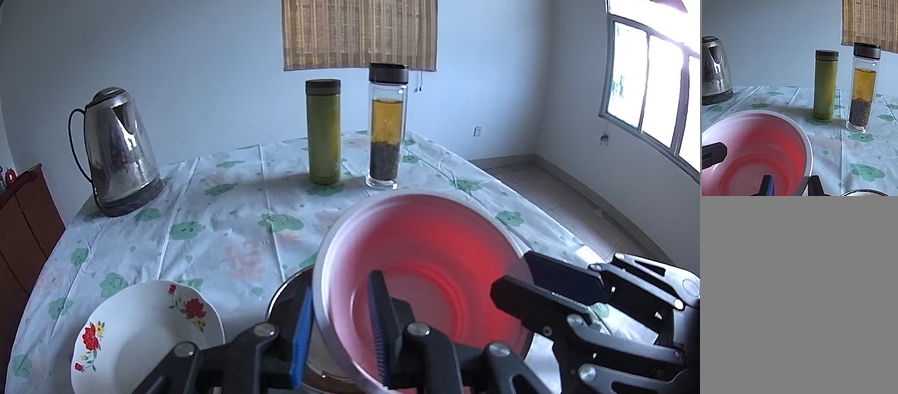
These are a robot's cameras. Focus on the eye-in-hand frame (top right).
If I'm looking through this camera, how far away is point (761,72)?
193.2 centimetres
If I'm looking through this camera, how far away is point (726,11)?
174.7 centimetres
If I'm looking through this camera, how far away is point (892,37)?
161.0 centimetres
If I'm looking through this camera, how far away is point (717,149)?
14.1 centimetres
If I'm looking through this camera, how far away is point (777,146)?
16.6 centimetres
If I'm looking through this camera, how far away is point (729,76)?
66.5 centimetres
